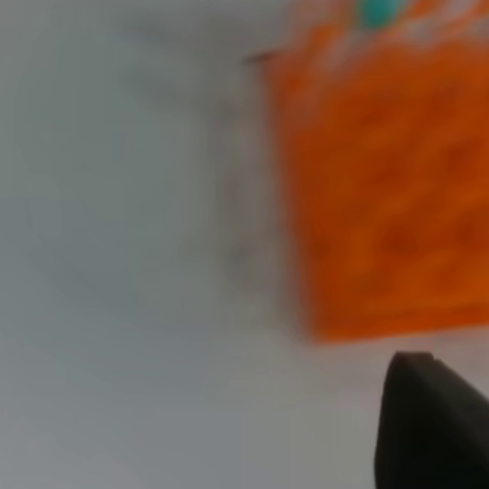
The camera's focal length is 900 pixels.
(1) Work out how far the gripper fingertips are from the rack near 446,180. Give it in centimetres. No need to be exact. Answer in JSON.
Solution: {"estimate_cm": 39}
